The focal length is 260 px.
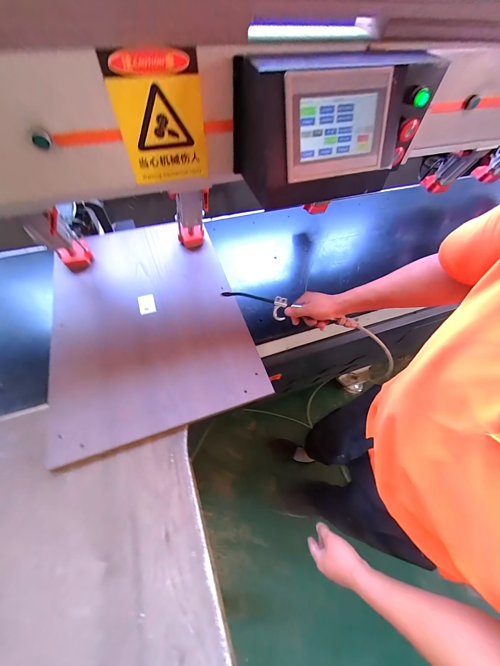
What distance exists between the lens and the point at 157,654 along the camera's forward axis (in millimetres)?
393

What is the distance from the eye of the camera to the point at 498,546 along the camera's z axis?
0.221 metres

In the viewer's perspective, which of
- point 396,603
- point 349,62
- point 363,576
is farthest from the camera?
point 349,62

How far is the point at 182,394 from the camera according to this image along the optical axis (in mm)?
571

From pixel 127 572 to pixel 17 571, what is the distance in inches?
7.14

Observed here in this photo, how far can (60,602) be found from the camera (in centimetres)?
41.2

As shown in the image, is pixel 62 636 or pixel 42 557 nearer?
pixel 62 636

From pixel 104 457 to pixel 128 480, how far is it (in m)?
0.068

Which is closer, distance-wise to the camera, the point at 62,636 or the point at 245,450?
the point at 62,636

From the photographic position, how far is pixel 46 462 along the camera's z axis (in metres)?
0.504

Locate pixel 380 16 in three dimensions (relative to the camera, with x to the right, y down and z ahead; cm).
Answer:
(29.7, -72.3, 58.8)

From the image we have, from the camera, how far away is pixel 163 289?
753mm

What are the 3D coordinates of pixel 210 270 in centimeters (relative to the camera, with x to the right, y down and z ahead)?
(-12.5, -19.7, 81.6)

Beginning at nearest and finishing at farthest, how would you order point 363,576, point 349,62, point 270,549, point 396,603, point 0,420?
point 396,603, point 363,576, point 349,62, point 0,420, point 270,549

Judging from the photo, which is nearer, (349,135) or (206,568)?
(206,568)

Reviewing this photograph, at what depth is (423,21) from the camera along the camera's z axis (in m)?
0.617

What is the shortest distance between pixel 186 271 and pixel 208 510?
1045mm

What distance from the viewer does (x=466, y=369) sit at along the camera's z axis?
0.256m

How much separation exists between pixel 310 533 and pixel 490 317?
4.236 feet

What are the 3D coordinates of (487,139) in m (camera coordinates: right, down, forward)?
(0.864, -0.705, 0.936)

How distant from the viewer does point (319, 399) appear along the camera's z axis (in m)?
1.512

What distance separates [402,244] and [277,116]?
3.478 feet

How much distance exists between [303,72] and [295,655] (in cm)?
169.6
